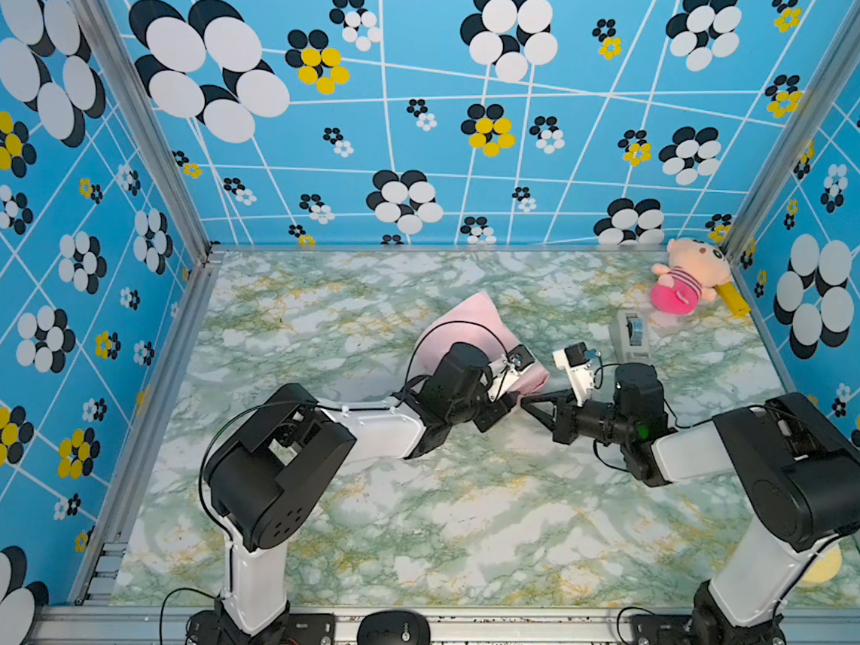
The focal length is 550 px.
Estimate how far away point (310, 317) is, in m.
1.11
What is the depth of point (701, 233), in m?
1.23
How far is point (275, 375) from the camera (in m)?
1.03
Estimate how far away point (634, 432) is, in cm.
77.4
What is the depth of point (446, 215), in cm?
121.3
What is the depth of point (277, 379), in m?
1.02
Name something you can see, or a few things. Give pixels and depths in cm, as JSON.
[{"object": "pink plush pig toy", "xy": [693, 271], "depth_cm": 109.9}]
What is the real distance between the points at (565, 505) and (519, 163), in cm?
64.4
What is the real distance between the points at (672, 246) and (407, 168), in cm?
57.4
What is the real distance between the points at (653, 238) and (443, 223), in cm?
47.4
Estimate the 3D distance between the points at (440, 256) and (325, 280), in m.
0.25
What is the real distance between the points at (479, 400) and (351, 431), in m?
0.32
